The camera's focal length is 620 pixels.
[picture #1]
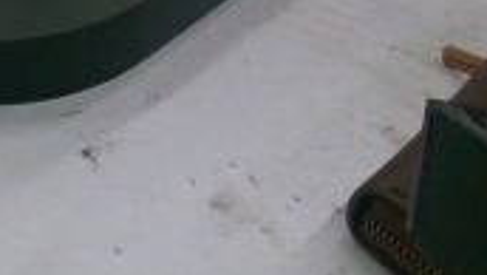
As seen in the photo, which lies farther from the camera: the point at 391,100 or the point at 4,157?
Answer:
The point at 391,100.
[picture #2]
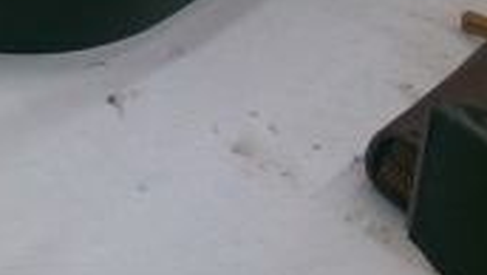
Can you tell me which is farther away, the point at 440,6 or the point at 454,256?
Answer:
The point at 440,6.
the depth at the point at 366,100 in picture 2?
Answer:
0.244 meters.
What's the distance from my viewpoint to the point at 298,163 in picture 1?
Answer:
0.228 meters.
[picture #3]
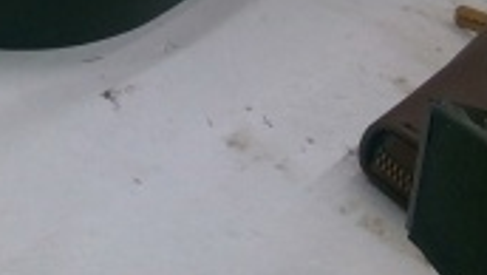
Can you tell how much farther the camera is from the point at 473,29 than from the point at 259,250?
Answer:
0.098 meters.
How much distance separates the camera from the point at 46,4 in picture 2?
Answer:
0.224 meters.
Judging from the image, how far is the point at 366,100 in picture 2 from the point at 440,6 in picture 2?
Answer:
0.086 meters.
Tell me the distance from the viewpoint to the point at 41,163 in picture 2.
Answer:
0.198 meters.
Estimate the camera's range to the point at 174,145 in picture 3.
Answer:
0.211 meters.
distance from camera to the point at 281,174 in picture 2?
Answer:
0.210 meters.
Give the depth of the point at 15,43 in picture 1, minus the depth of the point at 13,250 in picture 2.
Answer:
0.041 meters.
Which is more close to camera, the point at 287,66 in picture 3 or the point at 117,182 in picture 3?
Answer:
The point at 117,182 in picture 3.
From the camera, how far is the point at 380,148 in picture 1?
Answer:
0.239 meters.
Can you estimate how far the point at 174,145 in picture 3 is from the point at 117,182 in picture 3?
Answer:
0.026 meters.
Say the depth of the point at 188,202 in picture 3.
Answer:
0.194 meters.
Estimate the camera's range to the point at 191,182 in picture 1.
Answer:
0.213 meters.
